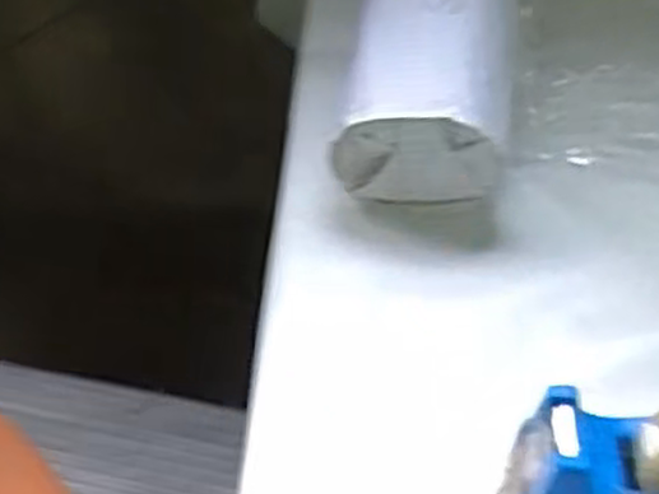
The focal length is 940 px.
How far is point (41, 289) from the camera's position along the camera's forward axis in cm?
146.2

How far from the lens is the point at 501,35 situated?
24.15 inches

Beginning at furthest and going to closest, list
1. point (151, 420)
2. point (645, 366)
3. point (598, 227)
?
point (151, 420)
point (598, 227)
point (645, 366)

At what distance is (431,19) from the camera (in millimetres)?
620

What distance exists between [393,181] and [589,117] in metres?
0.143

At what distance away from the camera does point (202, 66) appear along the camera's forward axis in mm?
1108

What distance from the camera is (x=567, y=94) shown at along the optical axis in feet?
2.122

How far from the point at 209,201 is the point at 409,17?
2.383 ft

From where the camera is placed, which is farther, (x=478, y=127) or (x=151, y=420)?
(x=151, y=420)

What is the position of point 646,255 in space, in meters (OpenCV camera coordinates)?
(0.200, 0.006, 0.608)

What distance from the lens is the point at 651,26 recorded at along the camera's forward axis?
707 millimetres

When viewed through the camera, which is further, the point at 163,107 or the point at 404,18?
the point at 163,107

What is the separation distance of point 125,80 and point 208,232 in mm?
292

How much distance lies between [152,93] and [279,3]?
25.5 centimetres

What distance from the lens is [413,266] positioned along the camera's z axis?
61.6 centimetres

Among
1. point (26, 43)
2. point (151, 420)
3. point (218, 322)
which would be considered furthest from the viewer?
point (218, 322)

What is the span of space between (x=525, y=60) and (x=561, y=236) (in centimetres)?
12.1

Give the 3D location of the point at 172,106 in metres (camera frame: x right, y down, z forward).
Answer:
(-0.198, -0.176, 1.181)

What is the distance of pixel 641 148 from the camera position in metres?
0.640

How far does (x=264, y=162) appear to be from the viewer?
124.7 cm

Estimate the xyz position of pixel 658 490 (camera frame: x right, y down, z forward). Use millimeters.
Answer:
(152, 113, 442)

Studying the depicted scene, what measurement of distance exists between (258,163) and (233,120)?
86mm

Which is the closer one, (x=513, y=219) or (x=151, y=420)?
(x=513, y=219)
